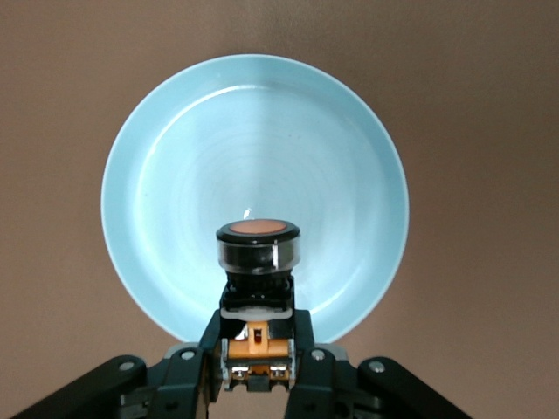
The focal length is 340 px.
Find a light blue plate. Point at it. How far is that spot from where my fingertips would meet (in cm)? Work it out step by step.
Where the fingertips would meet: at (261, 341), depth ≈ 16.4 cm
Light blue plate: at (245, 135), depth ≈ 20.7 cm
Ahead = object depth - fingertip depth = 20.7 - 16.4 = 4.3 cm
Right of the fingertips ≈ -1.2 cm
Down from the fingertips ≈ -11.0 cm
Straight-line distance = √(ahead² + right² + down²) = √(4.3² + (-1.2)² + (-11.0)²) = 11.9 cm
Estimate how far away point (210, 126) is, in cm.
20.7
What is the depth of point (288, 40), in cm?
20.6
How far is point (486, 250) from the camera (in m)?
0.217
